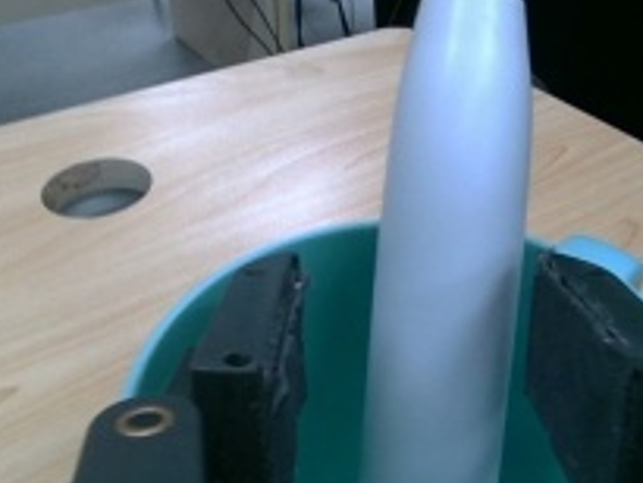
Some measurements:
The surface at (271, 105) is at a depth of 38.3 cm.
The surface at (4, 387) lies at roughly 22.6 cm from the camera.
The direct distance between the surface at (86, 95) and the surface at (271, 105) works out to 144.1 cm.
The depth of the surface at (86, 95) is 168.9 cm.
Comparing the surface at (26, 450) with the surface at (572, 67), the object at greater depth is the surface at (572, 67).
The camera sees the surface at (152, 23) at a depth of 205.6 cm.
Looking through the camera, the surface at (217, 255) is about 28.0 cm away.
